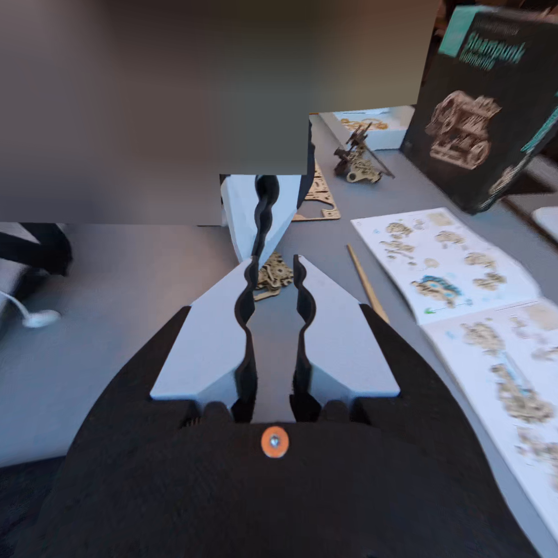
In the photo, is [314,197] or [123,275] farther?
[314,197]

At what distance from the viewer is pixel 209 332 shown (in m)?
0.08

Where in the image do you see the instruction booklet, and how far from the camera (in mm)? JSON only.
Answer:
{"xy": [471, 289], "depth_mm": 231}

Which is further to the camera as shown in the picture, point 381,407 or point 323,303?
point 323,303

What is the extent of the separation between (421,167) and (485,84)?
0.387ft

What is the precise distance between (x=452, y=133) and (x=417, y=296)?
260 millimetres

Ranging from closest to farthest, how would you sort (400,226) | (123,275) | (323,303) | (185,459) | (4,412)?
(185,459)
(323,303)
(4,412)
(123,275)
(400,226)

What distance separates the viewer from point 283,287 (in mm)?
233

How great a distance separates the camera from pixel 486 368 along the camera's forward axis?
0.620ft

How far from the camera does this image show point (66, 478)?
48 mm

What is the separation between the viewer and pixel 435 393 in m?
0.06

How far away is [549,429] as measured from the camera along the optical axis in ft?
0.54

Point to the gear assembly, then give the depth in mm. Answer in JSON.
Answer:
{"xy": [273, 279], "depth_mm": 220}

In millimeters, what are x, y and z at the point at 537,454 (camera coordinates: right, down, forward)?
(173, 118, 157)

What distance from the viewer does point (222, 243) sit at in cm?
26.8

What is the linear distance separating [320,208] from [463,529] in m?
0.31

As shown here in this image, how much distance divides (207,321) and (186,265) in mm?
176

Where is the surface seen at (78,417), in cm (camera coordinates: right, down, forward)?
(-13.6, 9.4, 15.9)

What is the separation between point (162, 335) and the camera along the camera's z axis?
0.08 metres
